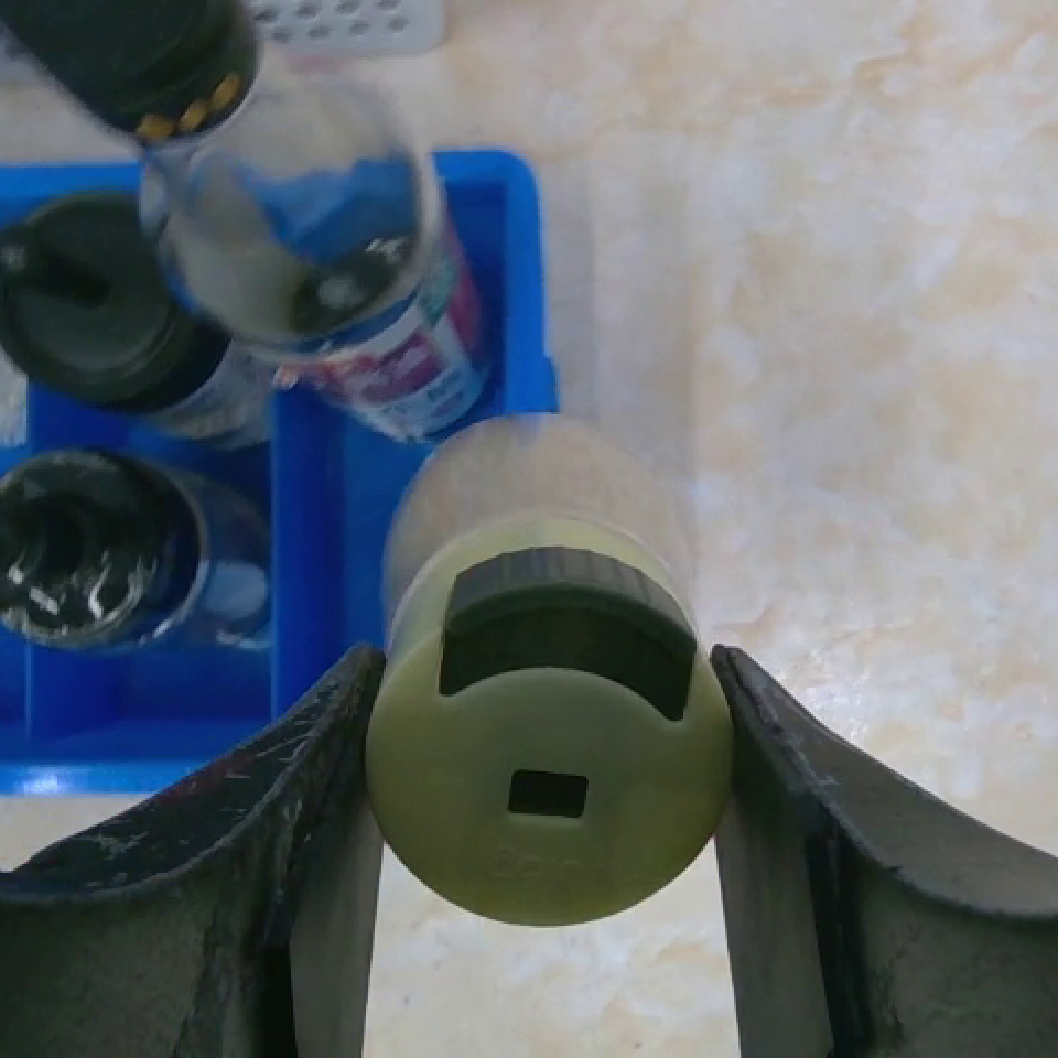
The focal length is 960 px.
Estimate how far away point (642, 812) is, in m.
0.11
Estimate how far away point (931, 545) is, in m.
0.38
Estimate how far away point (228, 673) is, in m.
0.37
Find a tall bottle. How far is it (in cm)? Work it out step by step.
Position in the image: (292, 192)
Endpoints: (161, 256), (389, 108)
Span in the image = √((389 - 161)² + (256 - 108)²) = 272 px
Physical span ≈ 5.7 cm
Distance from the camera = focal length · physical span / span in the image = 960 · 5.7 / 272 = 20.1 cm
